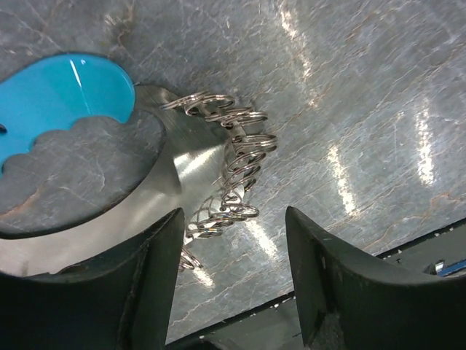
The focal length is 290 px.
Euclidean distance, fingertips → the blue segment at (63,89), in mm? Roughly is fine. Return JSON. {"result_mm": 94}
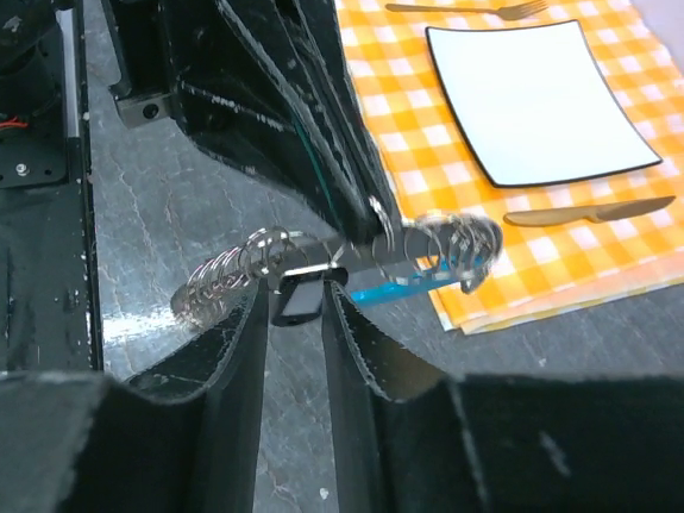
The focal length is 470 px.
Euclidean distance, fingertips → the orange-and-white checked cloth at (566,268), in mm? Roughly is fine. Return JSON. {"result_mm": 401}
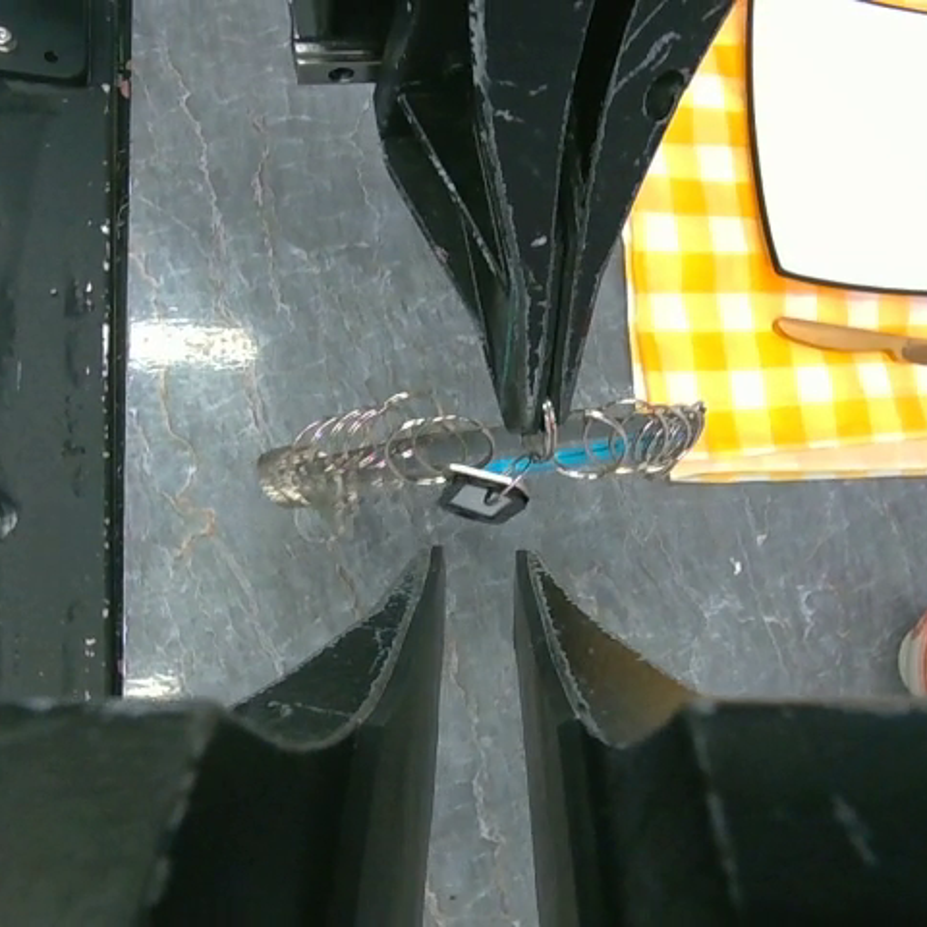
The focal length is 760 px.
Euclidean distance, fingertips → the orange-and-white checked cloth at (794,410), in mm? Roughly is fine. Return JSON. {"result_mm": 401}
